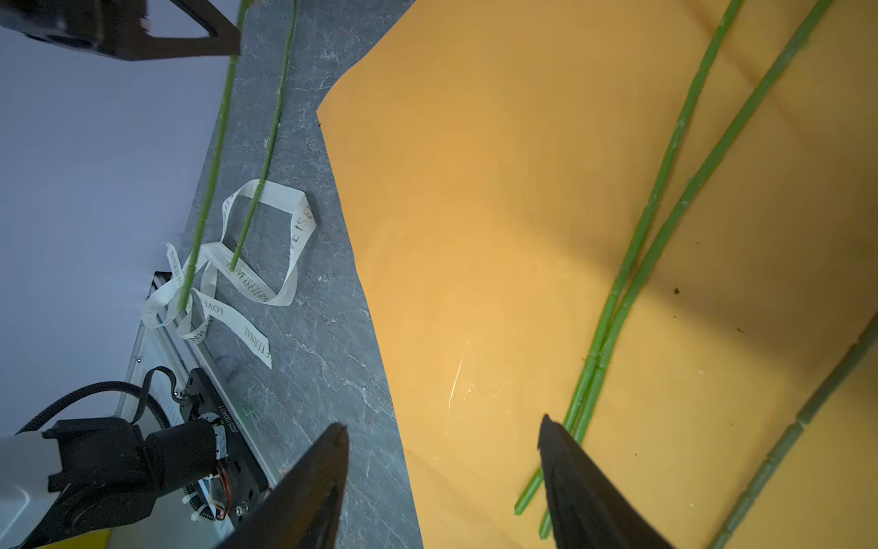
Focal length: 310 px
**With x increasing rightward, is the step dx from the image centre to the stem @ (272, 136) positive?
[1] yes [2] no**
[2] no

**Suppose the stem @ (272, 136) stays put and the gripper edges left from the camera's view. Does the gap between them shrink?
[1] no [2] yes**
[2] yes

